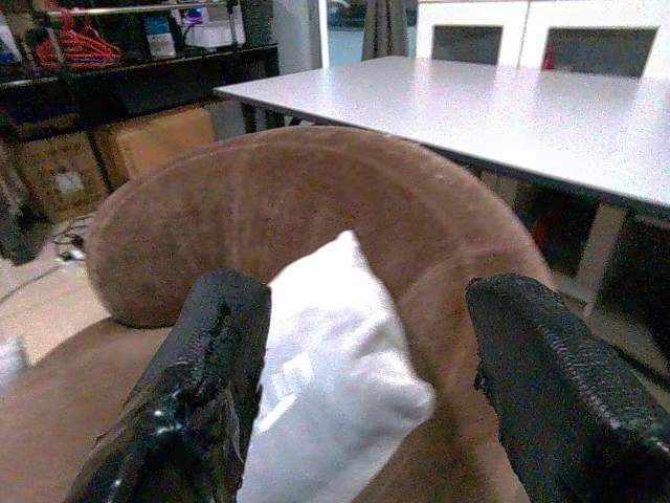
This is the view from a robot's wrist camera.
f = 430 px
From the camera, how far is the surface at (248, 262) (cm)? Number only. -> 74.1
Please compare the surface at (546, 40) and the surface at (282, 194) and say which is nearer to the camera. -> surface at (282, 194)
Need to know the nearer one: the surface at (305, 230) or the surface at (423, 169). -> surface at (423, 169)
the depth at the surface at (552, 72) (cm)? Number only. -> 104.7
What is the distance between the camera and the surface at (542, 306) (cm)? Number only. -> 7.8
Any idea how far the surface at (423, 169) is from the surface at (552, 72) (cm)? Number only. -> 72.1
